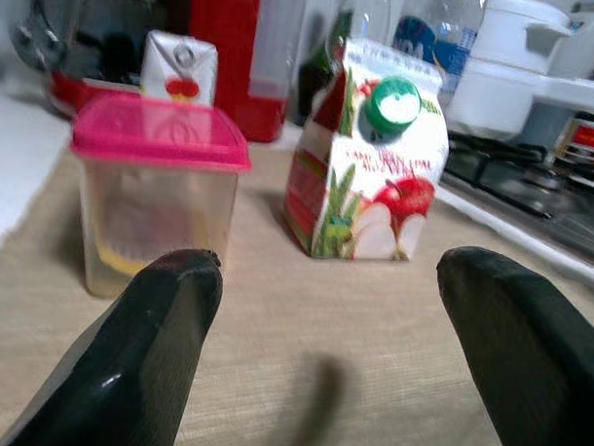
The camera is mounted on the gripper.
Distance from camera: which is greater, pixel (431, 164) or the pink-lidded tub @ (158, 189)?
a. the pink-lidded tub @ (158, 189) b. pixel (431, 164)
b. pixel (431, 164)
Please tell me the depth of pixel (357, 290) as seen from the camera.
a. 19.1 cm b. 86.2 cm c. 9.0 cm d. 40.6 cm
a. 19.1 cm
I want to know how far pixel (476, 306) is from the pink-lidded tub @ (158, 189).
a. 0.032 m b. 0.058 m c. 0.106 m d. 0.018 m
c. 0.106 m
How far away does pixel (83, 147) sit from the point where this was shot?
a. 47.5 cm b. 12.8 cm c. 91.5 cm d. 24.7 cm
b. 12.8 cm
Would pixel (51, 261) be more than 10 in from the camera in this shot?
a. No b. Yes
a. No
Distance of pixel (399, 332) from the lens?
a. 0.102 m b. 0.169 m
b. 0.169 m
